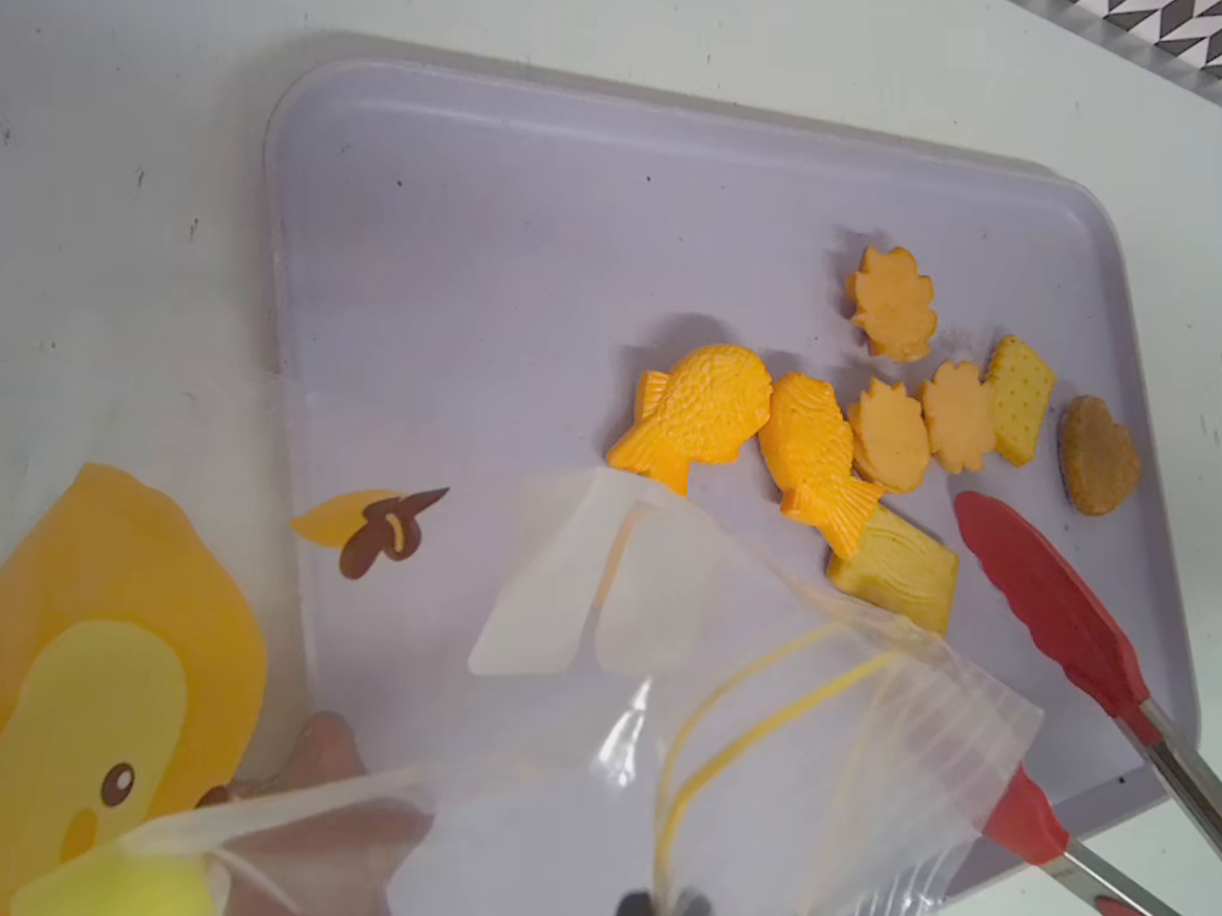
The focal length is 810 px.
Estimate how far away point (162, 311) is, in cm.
21.3
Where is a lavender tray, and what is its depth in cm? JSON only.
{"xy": [465, 246], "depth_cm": 25.5}
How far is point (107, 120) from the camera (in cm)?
21.4
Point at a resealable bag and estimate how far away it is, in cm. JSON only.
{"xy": [527, 815], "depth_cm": 23.1}
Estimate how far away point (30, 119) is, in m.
0.205
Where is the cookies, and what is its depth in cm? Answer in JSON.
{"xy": [818, 436], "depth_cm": 29.1}
